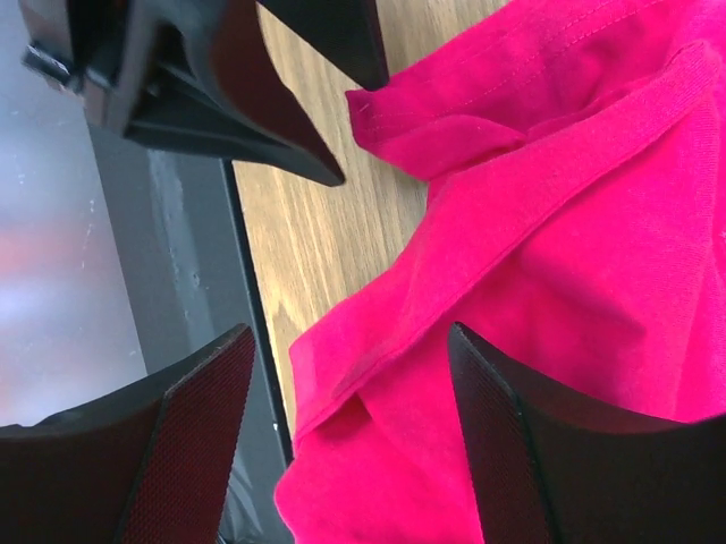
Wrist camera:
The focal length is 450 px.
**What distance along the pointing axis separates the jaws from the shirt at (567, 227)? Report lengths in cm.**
0.7 centimetres

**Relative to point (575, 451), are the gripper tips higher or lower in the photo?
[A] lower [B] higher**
B

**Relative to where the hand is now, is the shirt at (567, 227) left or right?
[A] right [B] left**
A

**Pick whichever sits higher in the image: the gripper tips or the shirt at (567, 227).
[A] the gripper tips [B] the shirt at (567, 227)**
B

